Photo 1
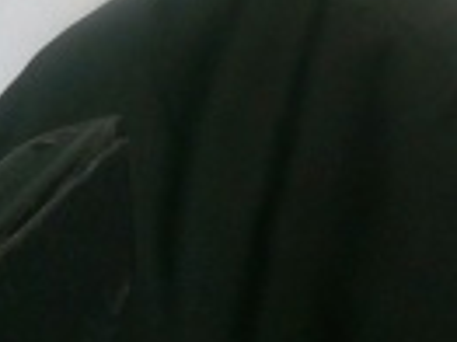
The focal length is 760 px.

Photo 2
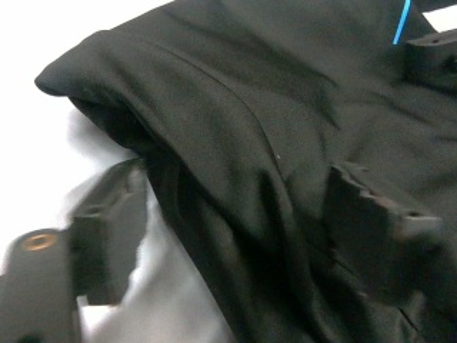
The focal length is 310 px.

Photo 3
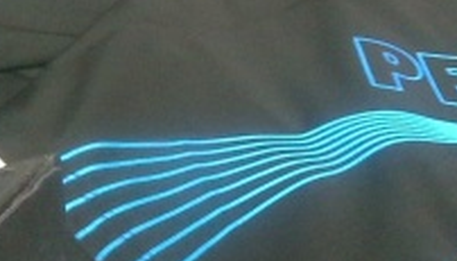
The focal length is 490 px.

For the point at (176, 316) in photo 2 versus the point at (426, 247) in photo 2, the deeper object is the point at (176, 316) in photo 2.
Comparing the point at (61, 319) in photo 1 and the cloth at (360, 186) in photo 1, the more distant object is the cloth at (360, 186) in photo 1.
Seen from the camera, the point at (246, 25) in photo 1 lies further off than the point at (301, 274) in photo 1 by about 0.051m.
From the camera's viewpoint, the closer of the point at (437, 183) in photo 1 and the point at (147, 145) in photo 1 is the point at (437, 183) in photo 1.
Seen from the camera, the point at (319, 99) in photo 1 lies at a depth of 0.220m.
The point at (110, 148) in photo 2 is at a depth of 0.114m.
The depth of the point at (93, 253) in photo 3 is 0.153m.
